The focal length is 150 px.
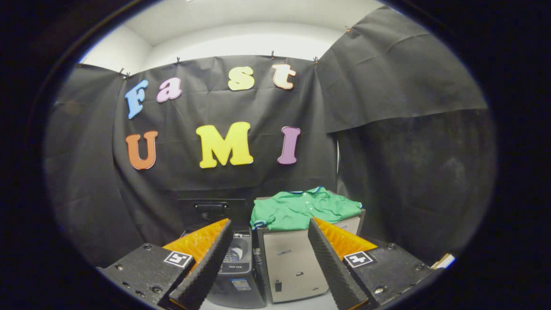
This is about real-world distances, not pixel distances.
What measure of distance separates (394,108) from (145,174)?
1594 millimetres

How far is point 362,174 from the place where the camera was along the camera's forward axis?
75.7cm

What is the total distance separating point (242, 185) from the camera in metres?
0.999

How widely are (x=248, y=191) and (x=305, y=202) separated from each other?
553mm

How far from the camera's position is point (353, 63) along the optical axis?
2.067 ft

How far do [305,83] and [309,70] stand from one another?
168 mm

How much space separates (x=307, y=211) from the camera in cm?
49.1

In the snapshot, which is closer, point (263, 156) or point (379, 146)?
point (379, 146)

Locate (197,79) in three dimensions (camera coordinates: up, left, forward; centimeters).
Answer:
(65.0, 57.5, 89.5)

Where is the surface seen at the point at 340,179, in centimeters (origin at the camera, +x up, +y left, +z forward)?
(-18.9, -44.2, 96.5)

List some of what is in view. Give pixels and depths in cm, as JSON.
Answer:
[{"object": "grey cabinet", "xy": [292, 263], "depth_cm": 41.1}, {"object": "small dark washing machine", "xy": [238, 268], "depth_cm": 35.8}, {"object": "green shirt", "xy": [304, 209], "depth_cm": 50.8}]

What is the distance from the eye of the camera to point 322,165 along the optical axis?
1084mm

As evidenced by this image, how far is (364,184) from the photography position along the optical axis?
734mm

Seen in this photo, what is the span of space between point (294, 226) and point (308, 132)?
0.817 metres

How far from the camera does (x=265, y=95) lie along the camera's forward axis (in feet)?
3.286

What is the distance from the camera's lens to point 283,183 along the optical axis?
1057 millimetres

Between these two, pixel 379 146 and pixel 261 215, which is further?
pixel 379 146
